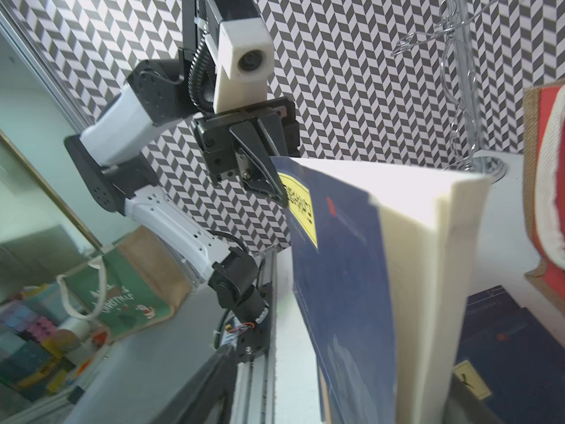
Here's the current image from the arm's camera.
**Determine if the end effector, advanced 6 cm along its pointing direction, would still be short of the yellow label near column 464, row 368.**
yep

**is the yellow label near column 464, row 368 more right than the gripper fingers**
yep

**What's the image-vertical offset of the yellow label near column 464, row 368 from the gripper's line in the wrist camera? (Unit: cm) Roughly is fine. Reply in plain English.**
According to the wrist camera, the yellow label near column 464, row 368 sits relative to the claw's center line at 15 cm down.

